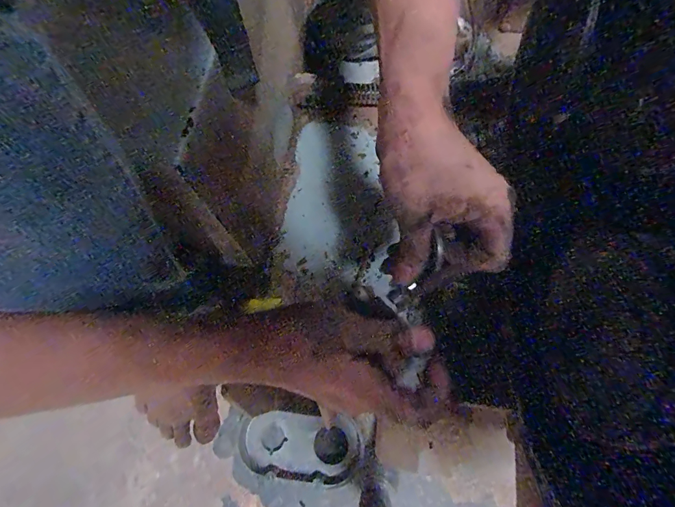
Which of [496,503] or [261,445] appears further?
[261,445]

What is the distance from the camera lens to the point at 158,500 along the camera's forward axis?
131.3 centimetres

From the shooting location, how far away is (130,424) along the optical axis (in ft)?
4.783

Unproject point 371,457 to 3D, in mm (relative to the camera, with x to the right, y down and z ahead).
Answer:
(115, 687, 1242)

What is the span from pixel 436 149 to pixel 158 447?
154.8 centimetres

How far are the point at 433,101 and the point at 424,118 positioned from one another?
12mm

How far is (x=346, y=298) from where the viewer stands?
0.433 m

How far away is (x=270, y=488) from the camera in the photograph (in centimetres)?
132.3

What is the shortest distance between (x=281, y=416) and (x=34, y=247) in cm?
134.5

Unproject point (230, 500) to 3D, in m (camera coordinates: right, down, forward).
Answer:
(-0.380, 0.878, 1.308)

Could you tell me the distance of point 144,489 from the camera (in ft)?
4.510

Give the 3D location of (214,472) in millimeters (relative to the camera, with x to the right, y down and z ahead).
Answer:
(-447, 796, 1337)

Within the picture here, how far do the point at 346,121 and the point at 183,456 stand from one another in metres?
1.385

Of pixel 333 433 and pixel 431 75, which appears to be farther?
pixel 333 433

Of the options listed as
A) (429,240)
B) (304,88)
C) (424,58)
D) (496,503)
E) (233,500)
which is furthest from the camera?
(233,500)

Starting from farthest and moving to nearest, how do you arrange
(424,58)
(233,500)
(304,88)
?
(233,500) > (304,88) > (424,58)

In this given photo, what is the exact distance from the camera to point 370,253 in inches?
17.60

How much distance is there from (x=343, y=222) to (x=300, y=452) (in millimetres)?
1156

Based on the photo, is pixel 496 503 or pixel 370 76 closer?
pixel 370 76

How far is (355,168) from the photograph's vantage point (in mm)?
488

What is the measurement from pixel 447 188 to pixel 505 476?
646 millimetres

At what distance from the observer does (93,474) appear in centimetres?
139.5

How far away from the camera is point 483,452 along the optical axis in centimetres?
67.0
